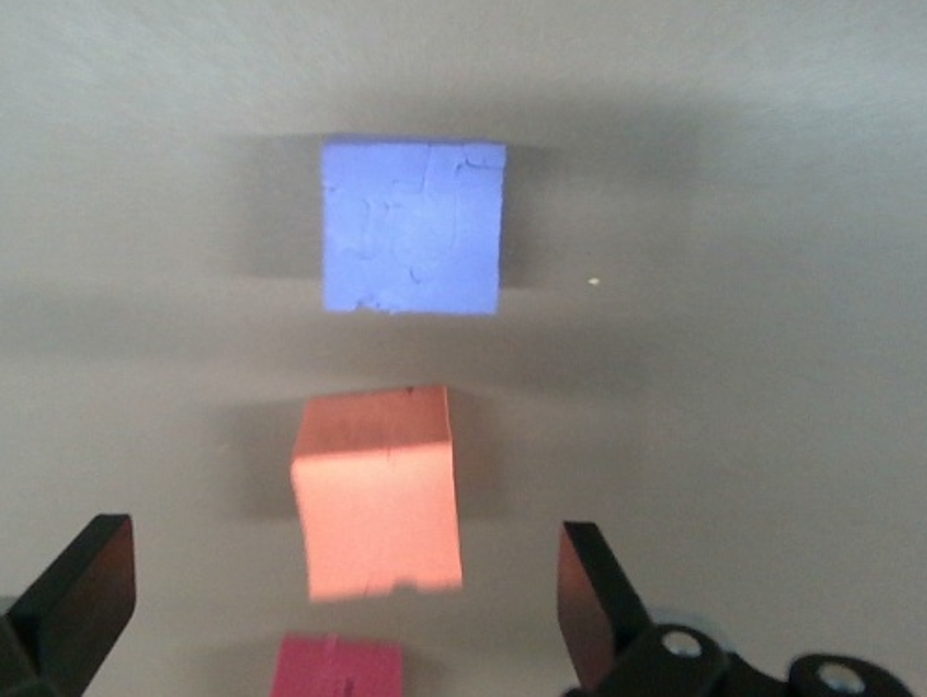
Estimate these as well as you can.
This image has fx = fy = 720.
From the camera's viewpoint, the closer of the orange block near (378, 492) and the pinkish-red cube near (337, 684) is the orange block.
To fit around the purple-blue cube near (412, 230), the fingers should spread 61 mm.
Measured point to point, the purple-blue cube near (412, 230) and the orange block near (378, 492) are 102 mm apart.
